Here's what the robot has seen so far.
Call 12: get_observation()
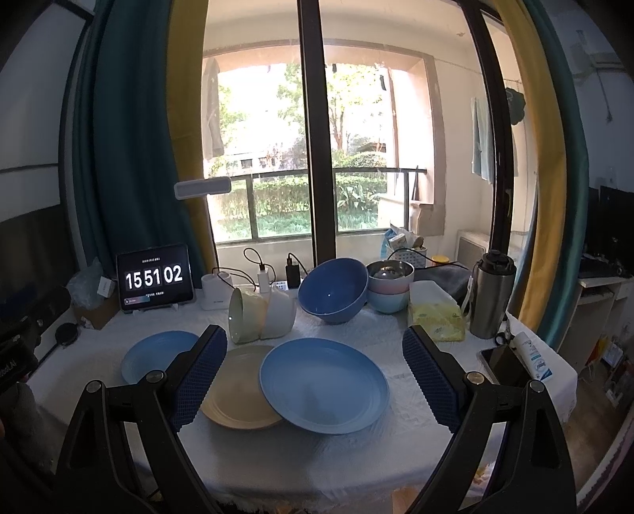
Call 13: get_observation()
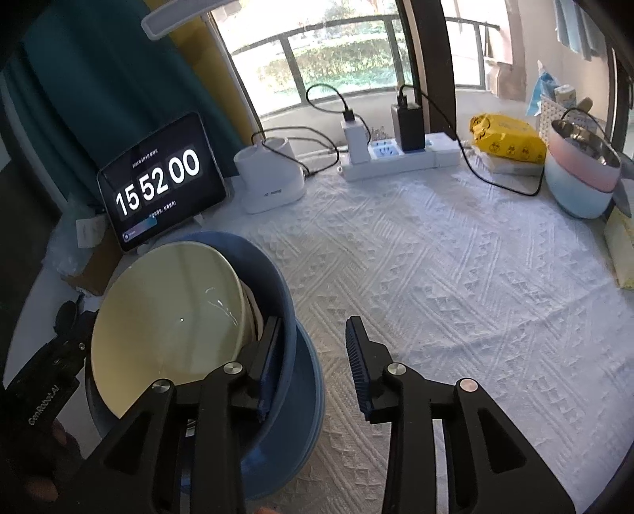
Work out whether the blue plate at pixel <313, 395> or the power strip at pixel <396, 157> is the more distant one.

the power strip

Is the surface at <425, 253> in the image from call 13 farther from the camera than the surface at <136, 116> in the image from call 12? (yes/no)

no

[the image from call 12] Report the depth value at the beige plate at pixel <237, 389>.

34.9 cm

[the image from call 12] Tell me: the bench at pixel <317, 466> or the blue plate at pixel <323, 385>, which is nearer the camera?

the bench

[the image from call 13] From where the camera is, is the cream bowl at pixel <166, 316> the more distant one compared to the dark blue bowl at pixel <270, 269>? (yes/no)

yes

